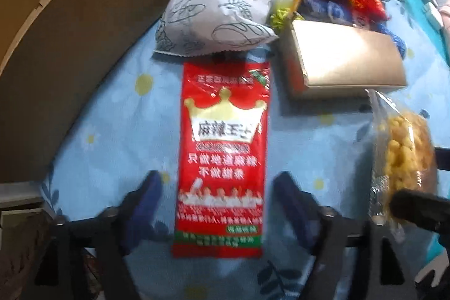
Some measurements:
> Need to know the nearer one: the red spicy-strip snack packet near <225, 99> or the cardboard box near <89, 9>.
cardboard box
> will need to grip the red spicy-strip snack packet near <225, 99>, how wide is it
Use cm.
5.1
> How far does the cardboard box near <89, 9> sit from the red spicy-strip snack packet near <225, 99>? Use cm.
9.8
